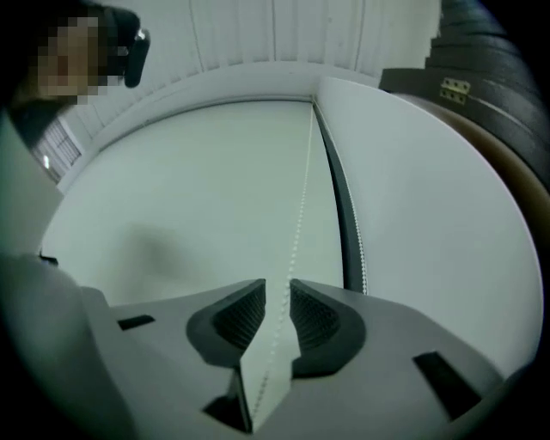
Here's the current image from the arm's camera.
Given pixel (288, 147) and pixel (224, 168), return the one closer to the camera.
Pixel (224, 168).

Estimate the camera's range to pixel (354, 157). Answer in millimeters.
309 mm.

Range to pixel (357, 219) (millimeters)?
280 mm.

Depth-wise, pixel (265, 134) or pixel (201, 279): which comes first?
Pixel (201, 279).

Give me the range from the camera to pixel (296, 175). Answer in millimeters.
382 mm.

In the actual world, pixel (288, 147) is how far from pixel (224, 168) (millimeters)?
250 mm.

